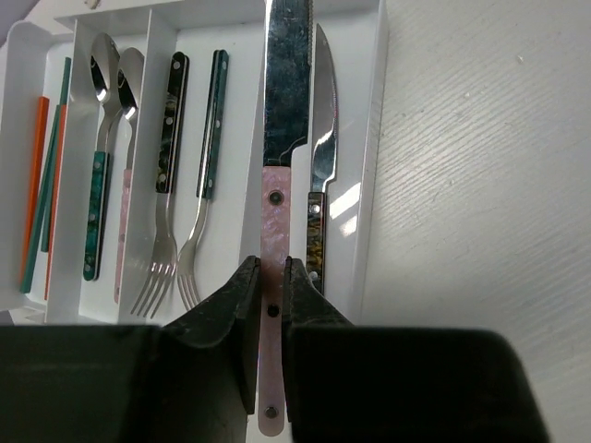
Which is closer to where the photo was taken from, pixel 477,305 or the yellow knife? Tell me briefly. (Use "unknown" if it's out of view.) unknown
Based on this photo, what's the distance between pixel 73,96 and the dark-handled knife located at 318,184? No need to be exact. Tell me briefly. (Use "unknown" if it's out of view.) About 225 mm.
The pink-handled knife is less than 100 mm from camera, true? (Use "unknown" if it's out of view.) no
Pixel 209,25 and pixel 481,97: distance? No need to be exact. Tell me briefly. Approximately 210 mm.
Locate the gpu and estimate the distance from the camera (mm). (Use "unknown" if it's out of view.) unknown
